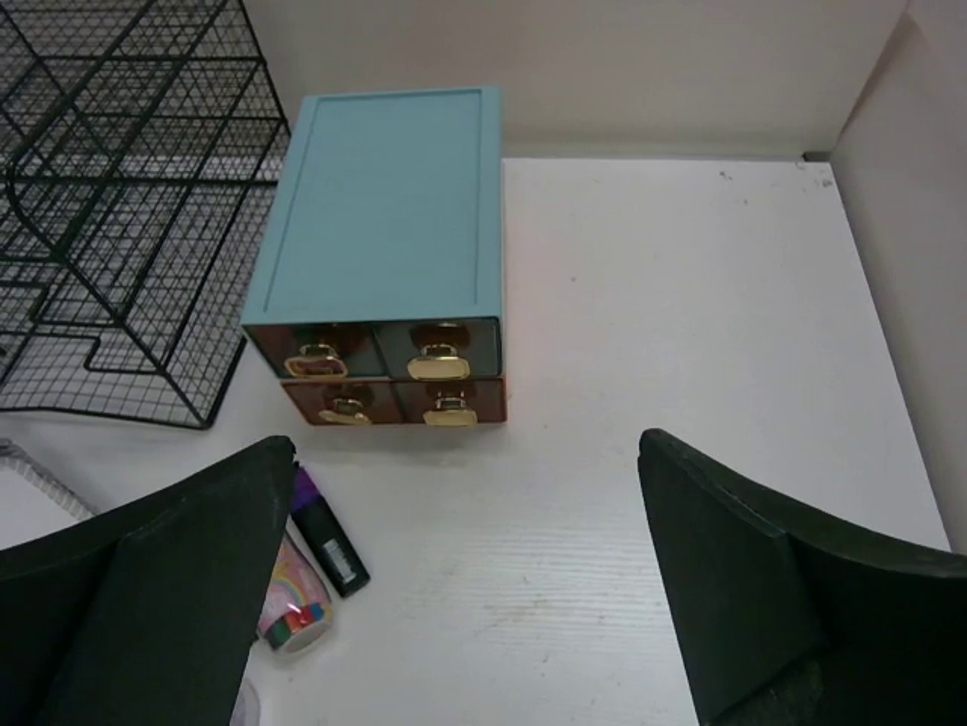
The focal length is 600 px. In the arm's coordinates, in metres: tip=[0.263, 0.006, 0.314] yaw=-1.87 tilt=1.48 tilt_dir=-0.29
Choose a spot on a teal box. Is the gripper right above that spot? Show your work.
Teal box: pixel (378, 280)
Going straight down, the gripper lands at: (511, 653)
Offset right in the picture ≈ -0.071 m
Offset up in the picture ≈ 0.190 m
Picture right, in the arm's axes = (cos(yaw), sin(yaw)) = (cos(-1.87), sin(-1.87)) = (-0.295, -0.956)
Picture up, in the arm's axes = (-sin(yaw), cos(yaw)) = (0.956, -0.295)
Move = offset right × picture right + offset up × picture up = -0.071 × (-0.295, -0.956) + 0.190 × (0.956, -0.295) = (0.203, 0.012) m
Goal = tip + move = (0.263, 0.006) + (0.203, 0.012) = (0.466, 0.018) m
Length of the move = √(0.203² + 0.012²) = 0.203 m
Lined up (within 0.02 m)? 0.203 ≥ 0.02, so no
